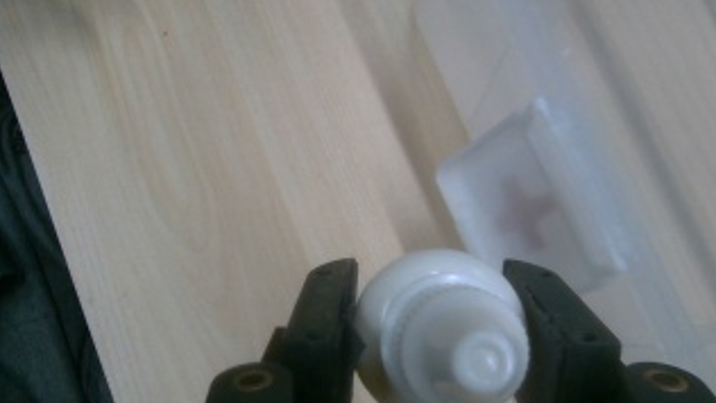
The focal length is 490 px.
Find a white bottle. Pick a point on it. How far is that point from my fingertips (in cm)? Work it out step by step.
Where the fingertips would meet: pixel (420, 293), depth ≈ 11.2 cm
White bottle: pixel (442, 338), depth ≈ 7.6 cm
Forward = object depth − fingertip depth = 7.6 − 11.2 = -3.6 cm
Right of the fingertips ≈ 0.1 cm
Down from the fingertips ≈ 0.5 cm
Total distance = √(forward² + right² + down²) = √((-3.6)² + 0.1² + 0.5²) = 3.6 cm
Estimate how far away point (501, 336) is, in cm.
7.5
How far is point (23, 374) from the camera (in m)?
0.317
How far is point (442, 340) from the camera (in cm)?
7.6
